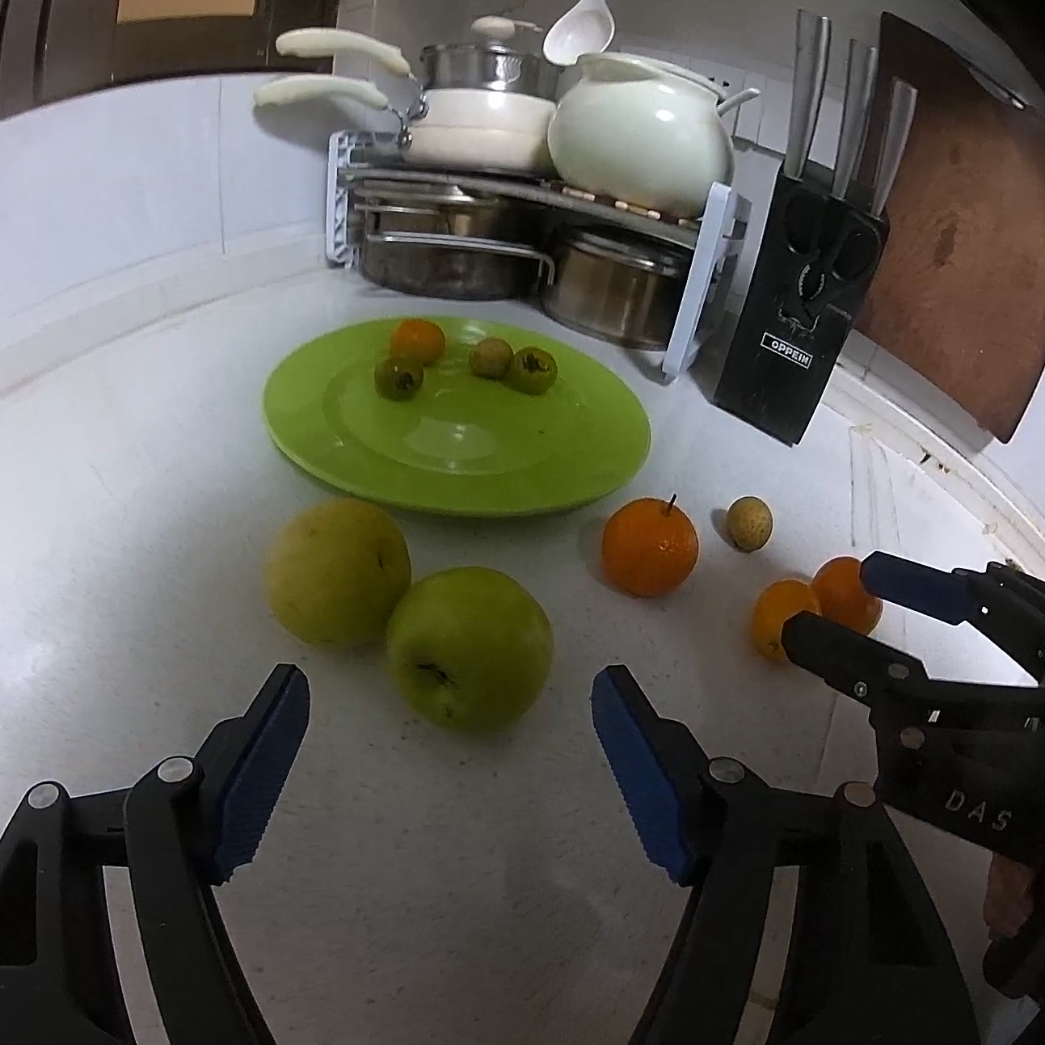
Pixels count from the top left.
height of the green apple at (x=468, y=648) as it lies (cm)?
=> 4.5cm.
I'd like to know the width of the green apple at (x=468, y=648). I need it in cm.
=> 4.7cm.
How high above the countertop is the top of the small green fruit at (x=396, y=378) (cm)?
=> 2.7cm.
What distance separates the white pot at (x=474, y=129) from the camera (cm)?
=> 33.1cm.
